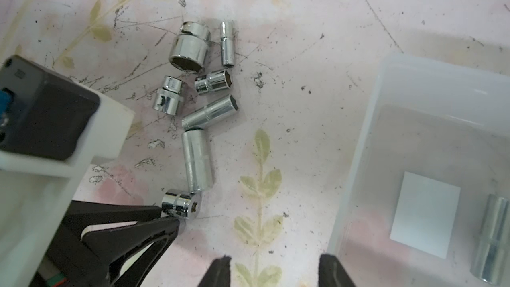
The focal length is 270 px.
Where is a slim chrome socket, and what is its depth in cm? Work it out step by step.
Location: (220, 108)
Endpoints: (183, 128), (236, 101)
Size in the image = √((236 − 183)² + (128 − 101)²) = 59 px
Physical size ≈ 5.1 cm
Depth = focal length × physical size ÷ size in the image = 270 × 5.1 ÷ 59 = 23.3 cm
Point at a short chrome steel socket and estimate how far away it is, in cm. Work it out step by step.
Location: (215, 82)
Endpoints: (194, 86), (231, 77)
Size in the image = √((231 − 194)² + (86 − 77)²) = 38 px
Physical size ≈ 3.2 cm
Depth = focal length × physical size ÷ size in the image = 270 × 3.2 ÷ 38 = 22.7 cm
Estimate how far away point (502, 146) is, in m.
0.179
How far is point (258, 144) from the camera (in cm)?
22.6
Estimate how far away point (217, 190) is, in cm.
23.0
